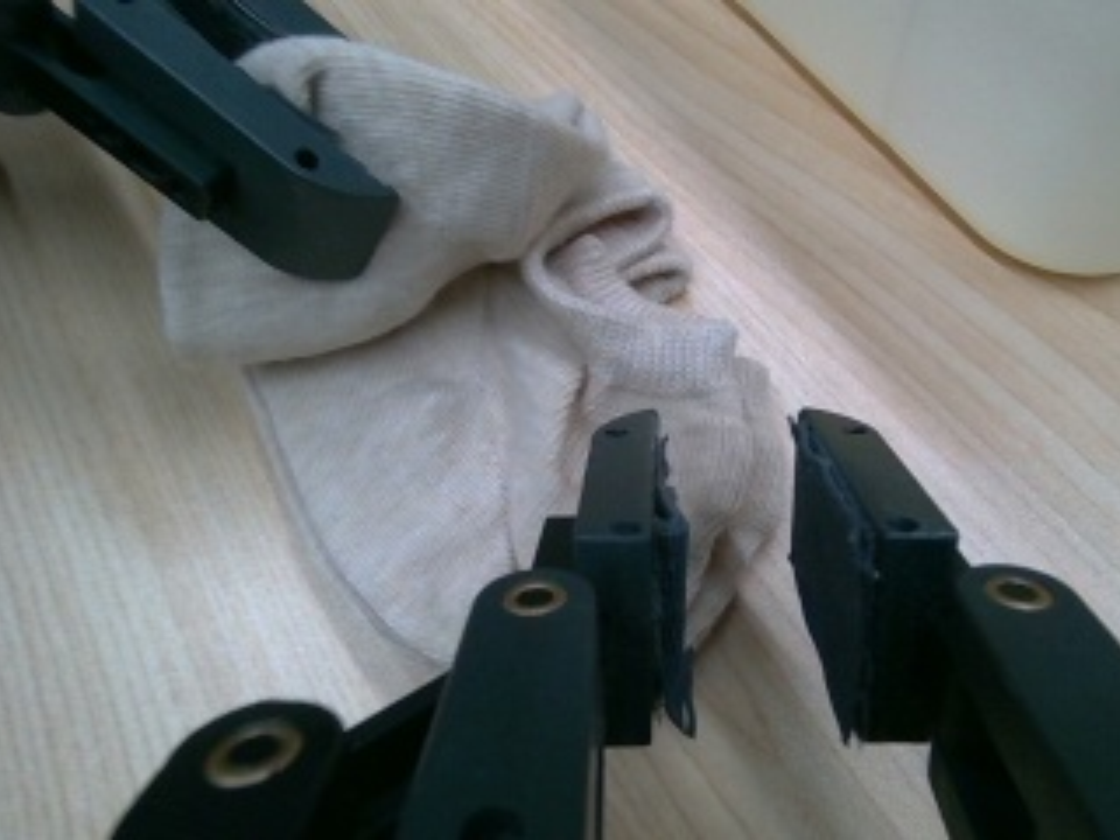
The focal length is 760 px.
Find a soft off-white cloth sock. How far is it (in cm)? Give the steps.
Location: (446, 369)
Endpoints: (285, 478), (666, 211)
Apparent size = sqrt((666 - 285)^2 + (478 - 211)^2) = 465 px
True size ≈ 8.5 cm
Distance from the camera = focal length * true size / apparent size = 760 * 8.5 / 465 = 13.9 cm
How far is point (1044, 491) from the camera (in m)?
0.133
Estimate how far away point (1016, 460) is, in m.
0.136
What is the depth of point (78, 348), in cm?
14.9
